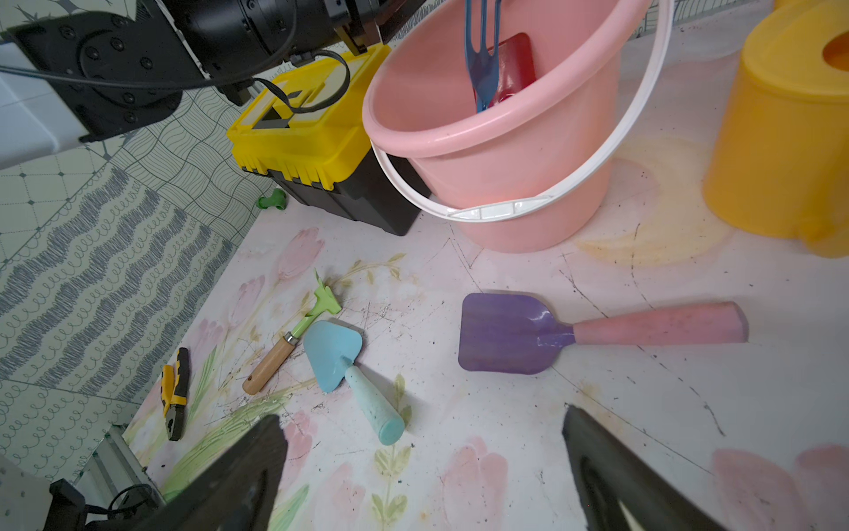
(1) The gripper must shift which way to line up with the pink handle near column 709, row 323, left or right?
[A] right
[B] left
Solution: [A]
(2) What distance along the pointing axis separates the jaws from the blue fork?
[A] 550 mm
[B] 295 mm
Solution: [B]
(3) How far left/right must the TCP travel to sit in line with the blue fork?
[A] right by 60 mm
[B] left by 60 mm
Solution: [A]
